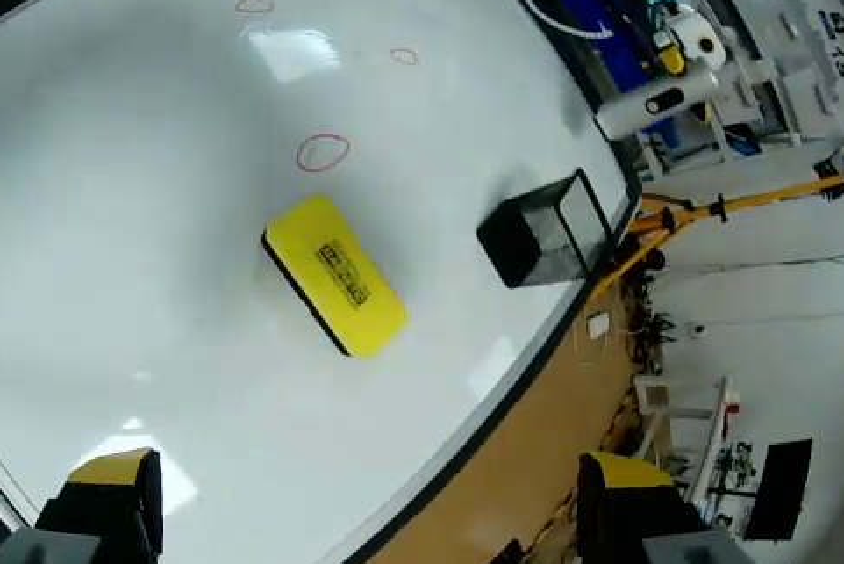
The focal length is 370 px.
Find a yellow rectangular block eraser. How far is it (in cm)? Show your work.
Pixel: (313, 245)
Edges: (289, 211), (382, 345)
Size in pixels = √((382 − 289)² + (345 − 211)²) = 163 px
True size ≈ 10.8 cm
Distance from the camera = focal length × true size / size in pixels = 370 × 10.8 / 163 = 24.5 cm
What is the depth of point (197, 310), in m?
0.22
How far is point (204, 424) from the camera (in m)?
0.21
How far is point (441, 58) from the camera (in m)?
0.34
